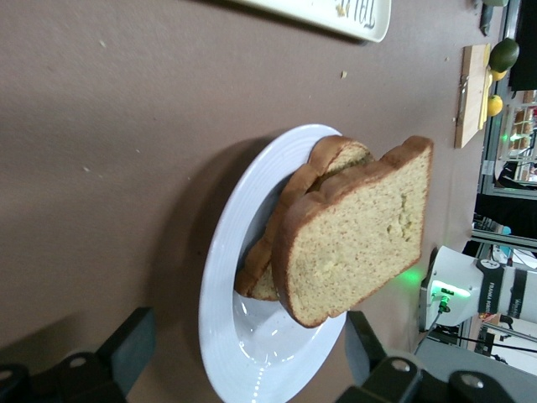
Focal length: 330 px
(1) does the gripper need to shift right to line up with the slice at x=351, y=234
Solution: Yes.
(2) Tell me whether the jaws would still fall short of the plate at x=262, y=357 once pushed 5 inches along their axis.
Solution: No.
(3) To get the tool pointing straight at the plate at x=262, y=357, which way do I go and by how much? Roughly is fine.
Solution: Right 0 inches and down 2 inches.
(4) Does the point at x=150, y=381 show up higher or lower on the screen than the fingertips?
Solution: Lower.
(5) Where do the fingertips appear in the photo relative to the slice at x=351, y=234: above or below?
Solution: Below.
